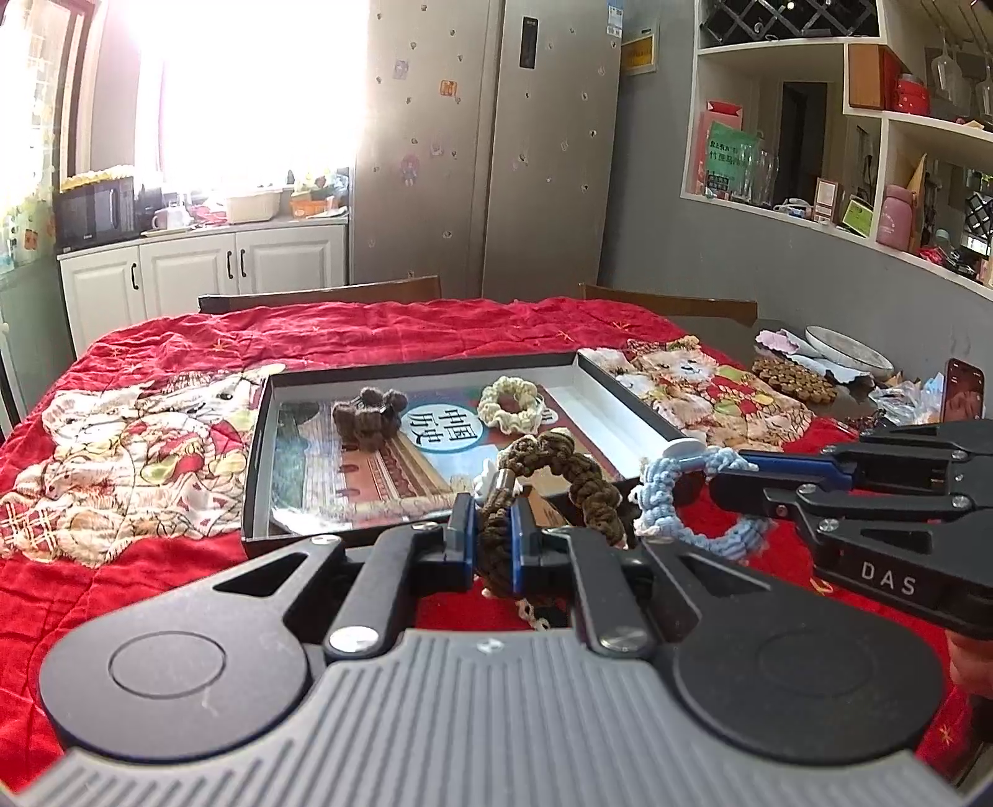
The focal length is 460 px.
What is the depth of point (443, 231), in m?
1.446
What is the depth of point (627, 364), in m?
0.564
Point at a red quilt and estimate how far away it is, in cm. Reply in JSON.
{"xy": [112, 360], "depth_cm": 45.6}
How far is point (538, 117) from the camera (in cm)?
135.5
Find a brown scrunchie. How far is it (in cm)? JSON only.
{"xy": [553, 449], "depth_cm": 17.9}
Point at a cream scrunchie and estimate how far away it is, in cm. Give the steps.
Location: (525, 421)
Endpoints: (480, 397), (541, 414)
Apparent span = sqrt((541 - 480)**2 + (414 - 397)**2) = 63 px
True span ~ 5.6 cm
Depth = focal length * true span / apparent span = 460 * 5.6 / 63 = 40.9 cm
